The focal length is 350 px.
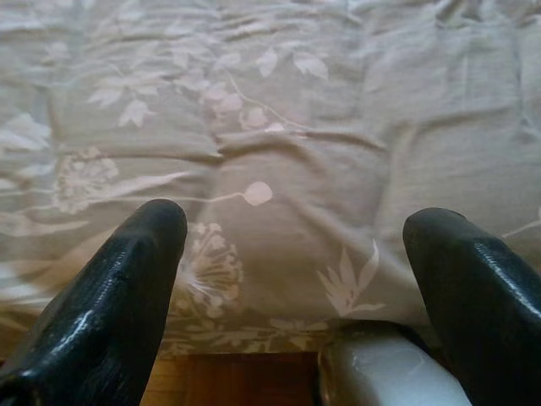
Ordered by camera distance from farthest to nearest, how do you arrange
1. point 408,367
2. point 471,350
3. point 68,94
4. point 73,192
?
point 68,94, point 73,192, point 408,367, point 471,350

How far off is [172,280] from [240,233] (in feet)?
0.54

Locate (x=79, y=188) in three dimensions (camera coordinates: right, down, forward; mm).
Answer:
(-157, -11, 276)

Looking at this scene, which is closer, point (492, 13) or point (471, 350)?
point (471, 350)

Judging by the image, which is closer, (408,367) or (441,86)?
(408,367)

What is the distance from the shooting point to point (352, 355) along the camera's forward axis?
0.850ft

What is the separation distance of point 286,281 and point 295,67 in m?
0.20

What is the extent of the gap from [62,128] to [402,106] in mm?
300

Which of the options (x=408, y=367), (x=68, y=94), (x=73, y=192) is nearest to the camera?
(x=408, y=367)

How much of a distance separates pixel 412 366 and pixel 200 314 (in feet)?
0.51

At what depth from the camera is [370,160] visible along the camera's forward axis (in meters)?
0.28

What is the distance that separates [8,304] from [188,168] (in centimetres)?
17.2

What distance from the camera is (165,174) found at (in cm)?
27.8

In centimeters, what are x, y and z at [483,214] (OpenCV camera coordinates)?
(16.1, 0.9, 25.9)

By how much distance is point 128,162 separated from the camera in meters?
0.28

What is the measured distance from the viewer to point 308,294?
258 mm

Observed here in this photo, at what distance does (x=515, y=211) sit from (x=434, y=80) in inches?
5.22

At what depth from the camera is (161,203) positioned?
0.10 m

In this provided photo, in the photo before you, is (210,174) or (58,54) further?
(58,54)

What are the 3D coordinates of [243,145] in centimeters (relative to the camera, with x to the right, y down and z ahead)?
(-2.4, -4.7, 28.6)

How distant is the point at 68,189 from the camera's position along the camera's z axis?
0.28 m

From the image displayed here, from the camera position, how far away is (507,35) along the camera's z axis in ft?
1.07

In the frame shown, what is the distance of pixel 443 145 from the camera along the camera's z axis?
0.28m
